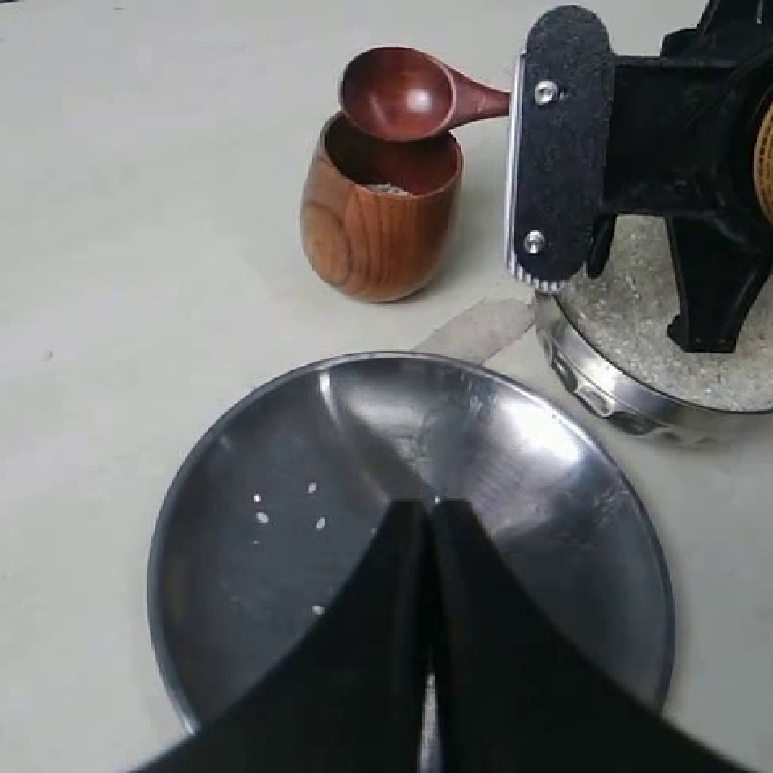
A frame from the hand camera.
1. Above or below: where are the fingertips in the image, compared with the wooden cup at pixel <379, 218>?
below
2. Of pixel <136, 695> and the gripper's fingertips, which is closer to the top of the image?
the gripper's fingertips
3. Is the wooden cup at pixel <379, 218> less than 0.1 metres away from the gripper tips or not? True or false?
false
